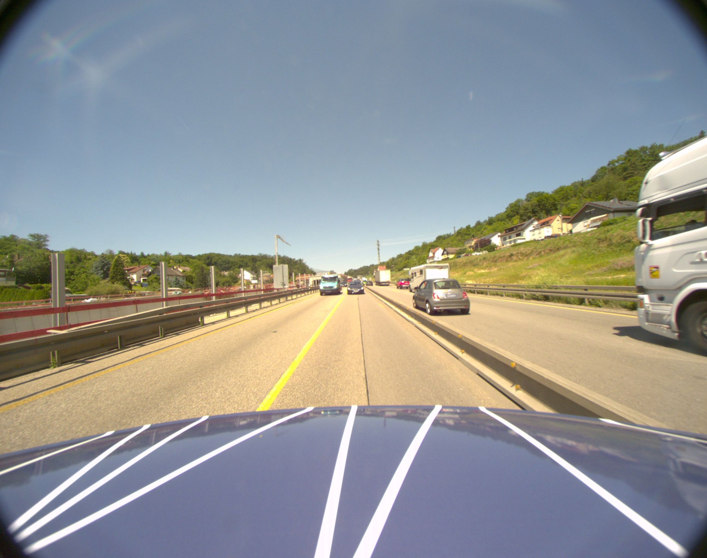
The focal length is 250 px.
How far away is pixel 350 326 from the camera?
892cm

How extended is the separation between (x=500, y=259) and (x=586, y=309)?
67.4 meters

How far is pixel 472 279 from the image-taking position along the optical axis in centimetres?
4311

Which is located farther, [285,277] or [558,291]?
[285,277]

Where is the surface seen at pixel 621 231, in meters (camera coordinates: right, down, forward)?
(35.10, -6.61, 32.69)

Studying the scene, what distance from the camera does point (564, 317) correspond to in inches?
356

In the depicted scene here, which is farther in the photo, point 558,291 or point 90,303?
point 90,303

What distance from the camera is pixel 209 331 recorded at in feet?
29.2

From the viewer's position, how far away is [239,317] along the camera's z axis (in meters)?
12.6

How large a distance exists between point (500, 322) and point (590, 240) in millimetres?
47478

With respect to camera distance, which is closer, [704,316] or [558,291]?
[704,316]

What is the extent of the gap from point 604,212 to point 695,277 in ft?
276

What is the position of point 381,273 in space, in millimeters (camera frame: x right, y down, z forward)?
(6435, -1922, 59276)

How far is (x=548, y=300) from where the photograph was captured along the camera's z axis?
13087mm

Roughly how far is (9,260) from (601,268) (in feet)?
428

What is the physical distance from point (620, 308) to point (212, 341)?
14.7 metres

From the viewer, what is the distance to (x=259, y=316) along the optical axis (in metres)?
12.4

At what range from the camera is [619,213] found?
61.3m

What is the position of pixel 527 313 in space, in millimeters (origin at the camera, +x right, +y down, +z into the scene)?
(7356, 1335, 10588)

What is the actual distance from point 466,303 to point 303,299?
1644cm

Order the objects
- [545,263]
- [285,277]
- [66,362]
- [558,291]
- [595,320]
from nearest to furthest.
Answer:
[66,362] → [595,320] → [558,291] → [285,277] → [545,263]

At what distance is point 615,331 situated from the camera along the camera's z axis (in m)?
6.81

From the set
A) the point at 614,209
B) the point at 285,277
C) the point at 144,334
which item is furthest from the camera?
the point at 614,209
